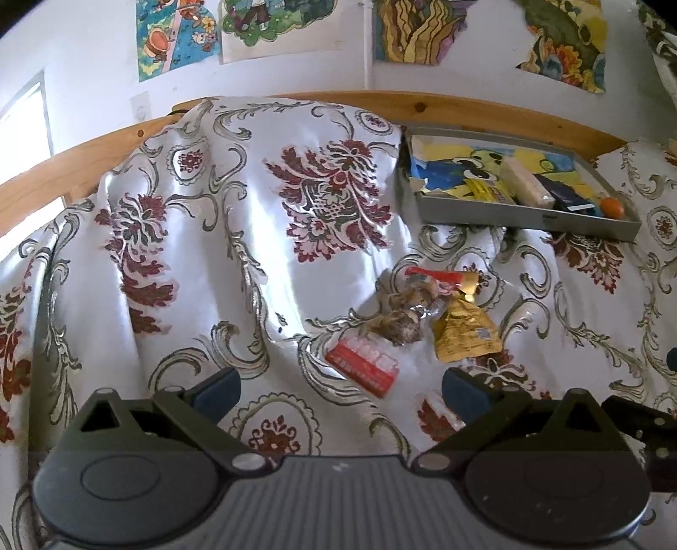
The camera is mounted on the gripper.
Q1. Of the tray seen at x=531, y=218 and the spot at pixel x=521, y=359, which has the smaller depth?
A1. spot at pixel x=521, y=359

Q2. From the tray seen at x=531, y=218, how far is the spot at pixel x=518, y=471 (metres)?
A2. 0.35

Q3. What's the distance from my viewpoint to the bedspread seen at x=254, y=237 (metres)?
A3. 0.26

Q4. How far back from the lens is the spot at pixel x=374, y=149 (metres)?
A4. 0.39

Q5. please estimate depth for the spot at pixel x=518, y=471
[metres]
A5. 0.05

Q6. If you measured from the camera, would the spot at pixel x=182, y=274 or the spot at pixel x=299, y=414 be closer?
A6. spot at pixel x=299, y=414

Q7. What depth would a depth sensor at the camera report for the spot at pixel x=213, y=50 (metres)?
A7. 0.51

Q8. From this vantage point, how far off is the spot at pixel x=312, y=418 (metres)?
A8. 0.19

